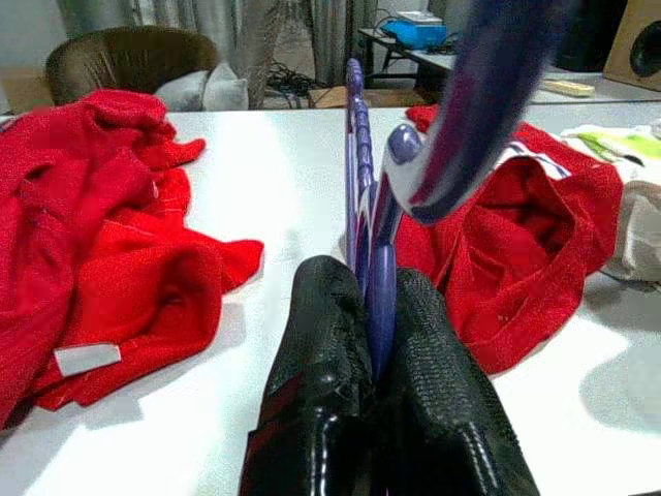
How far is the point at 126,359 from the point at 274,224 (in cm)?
19.5

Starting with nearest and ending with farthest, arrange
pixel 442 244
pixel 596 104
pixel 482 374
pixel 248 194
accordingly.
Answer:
pixel 482 374
pixel 442 244
pixel 248 194
pixel 596 104

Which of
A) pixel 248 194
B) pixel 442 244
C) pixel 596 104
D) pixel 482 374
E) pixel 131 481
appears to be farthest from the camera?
pixel 596 104

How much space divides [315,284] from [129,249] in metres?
0.237

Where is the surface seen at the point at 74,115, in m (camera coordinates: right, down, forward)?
(-0.211, -0.108, 0.344)

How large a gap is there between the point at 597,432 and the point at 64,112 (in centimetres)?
43.4

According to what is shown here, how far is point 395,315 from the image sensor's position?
7.2cm

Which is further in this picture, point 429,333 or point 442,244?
point 442,244

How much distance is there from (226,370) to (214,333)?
0.086 ft

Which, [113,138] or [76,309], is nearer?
[76,309]

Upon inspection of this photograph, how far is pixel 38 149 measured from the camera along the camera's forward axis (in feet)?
1.099

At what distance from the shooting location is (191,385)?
23.3 cm

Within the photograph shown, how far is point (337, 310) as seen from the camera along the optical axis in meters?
0.069

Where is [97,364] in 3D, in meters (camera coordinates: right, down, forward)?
(-0.120, 0.061, 0.215)

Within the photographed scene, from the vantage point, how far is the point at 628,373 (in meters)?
0.245

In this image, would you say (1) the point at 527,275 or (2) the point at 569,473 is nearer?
(2) the point at 569,473

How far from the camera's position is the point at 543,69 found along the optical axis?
0.045m

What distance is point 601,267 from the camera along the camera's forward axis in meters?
0.310

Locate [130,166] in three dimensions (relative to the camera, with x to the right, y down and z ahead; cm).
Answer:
(-16.5, -6.5, 34.4)

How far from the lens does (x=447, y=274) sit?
28.2 cm

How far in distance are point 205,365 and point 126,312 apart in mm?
53

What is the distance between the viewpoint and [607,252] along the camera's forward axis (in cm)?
31.0

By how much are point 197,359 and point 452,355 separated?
8.52 inches
